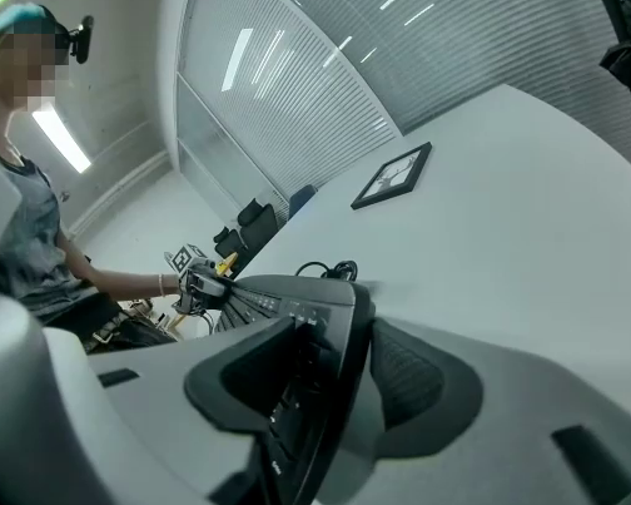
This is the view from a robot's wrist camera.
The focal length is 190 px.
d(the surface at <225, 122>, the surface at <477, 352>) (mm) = 1758
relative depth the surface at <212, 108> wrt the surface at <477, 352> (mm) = 1084
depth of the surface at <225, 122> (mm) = 1211
